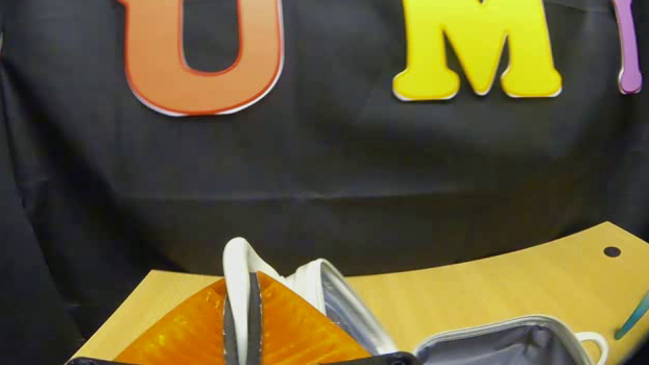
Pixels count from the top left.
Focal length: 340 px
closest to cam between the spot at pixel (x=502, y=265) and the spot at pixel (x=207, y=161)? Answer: The spot at pixel (x=207, y=161)
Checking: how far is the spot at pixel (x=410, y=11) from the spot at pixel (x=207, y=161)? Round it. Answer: 41 centimetres
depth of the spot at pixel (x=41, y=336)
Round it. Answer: 41 centimetres
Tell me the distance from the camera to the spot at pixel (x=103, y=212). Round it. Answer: 48 centimetres
